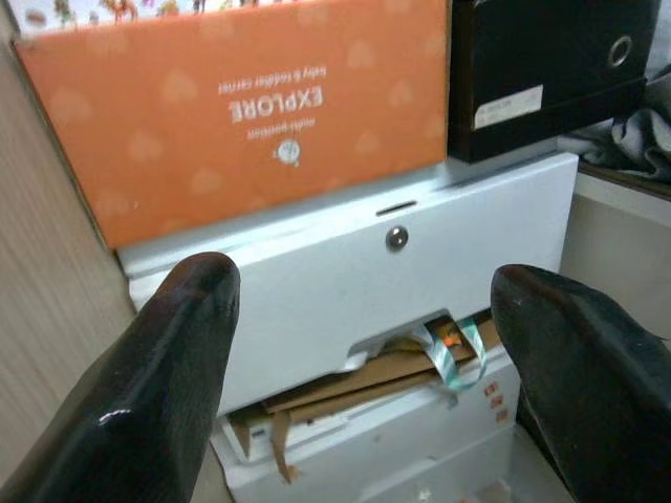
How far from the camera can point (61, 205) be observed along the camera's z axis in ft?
0.900

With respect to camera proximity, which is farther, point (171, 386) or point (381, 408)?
point (381, 408)

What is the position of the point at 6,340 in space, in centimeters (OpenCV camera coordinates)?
(-14.5, 3.9, 18.5)

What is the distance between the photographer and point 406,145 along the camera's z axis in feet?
1.139

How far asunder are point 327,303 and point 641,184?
29.3cm

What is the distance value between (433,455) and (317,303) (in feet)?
1.192

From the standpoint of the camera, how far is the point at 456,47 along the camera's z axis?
0.319 meters

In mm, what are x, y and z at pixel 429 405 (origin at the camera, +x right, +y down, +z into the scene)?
(108, 189, 521)

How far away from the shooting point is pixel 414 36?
30.7cm

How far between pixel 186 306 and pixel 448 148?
33.2 centimetres

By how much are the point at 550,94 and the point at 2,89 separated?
385mm

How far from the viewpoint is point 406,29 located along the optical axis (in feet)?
0.992

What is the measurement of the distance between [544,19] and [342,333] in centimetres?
30.5

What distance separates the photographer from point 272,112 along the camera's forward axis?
296mm

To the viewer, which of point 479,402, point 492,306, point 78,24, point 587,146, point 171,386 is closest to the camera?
point 171,386

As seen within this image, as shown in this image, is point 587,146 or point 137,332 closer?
point 137,332

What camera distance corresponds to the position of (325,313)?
38.4 centimetres

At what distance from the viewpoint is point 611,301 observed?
7.5 centimetres

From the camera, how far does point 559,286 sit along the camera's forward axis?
80mm

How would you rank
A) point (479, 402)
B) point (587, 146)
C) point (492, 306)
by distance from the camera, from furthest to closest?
1. point (479, 402)
2. point (587, 146)
3. point (492, 306)

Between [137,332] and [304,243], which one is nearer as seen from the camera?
[137,332]

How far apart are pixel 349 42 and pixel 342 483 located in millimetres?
504

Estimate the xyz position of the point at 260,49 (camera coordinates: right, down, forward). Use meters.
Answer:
(-0.052, -0.129, 0.276)
